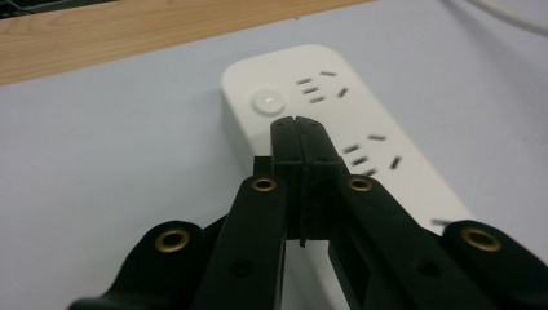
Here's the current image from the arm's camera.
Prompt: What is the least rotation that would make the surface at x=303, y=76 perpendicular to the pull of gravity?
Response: 1°

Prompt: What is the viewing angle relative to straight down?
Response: 32°

